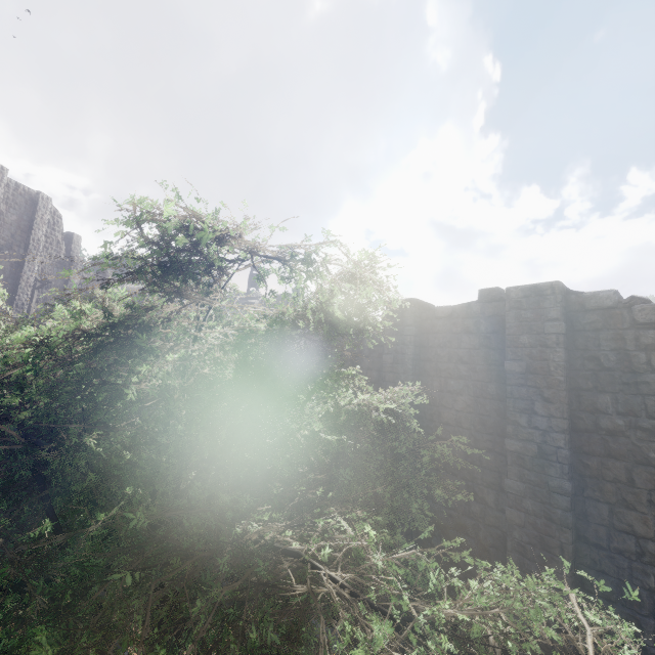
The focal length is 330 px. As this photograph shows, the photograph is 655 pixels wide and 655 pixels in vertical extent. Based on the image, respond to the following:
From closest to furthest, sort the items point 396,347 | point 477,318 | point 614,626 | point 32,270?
1. point 614,626
2. point 477,318
3. point 396,347
4. point 32,270

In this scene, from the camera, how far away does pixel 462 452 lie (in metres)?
9.63

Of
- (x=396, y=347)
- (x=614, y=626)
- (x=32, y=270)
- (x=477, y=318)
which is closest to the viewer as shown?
(x=614, y=626)

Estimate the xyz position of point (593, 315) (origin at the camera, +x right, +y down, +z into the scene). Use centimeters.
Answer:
(633, -28, 780)

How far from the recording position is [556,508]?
7414 millimetres

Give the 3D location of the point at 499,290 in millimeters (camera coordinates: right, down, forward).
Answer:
(5023, -1088, 9539)

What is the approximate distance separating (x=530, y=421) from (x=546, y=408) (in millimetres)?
474

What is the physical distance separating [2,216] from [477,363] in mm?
36702

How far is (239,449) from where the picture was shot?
164 inches

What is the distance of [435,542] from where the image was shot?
9789 mm

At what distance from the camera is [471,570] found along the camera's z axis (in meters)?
8.91

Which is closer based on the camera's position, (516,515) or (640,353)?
(640,353)

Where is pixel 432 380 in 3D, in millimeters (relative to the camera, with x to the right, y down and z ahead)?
(3451, 1734, 10773)

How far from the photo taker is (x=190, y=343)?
133 inches

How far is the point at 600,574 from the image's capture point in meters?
6.98

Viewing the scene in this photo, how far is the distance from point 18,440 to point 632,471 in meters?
10.8

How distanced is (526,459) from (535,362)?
2.37 m

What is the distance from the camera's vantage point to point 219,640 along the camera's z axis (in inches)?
84.0

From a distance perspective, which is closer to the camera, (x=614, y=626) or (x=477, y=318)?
(x=614, y=626)

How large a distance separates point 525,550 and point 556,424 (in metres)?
3.06

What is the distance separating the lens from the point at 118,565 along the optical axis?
9.46 feet

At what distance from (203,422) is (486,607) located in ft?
8.92

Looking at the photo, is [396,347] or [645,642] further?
[396,347]
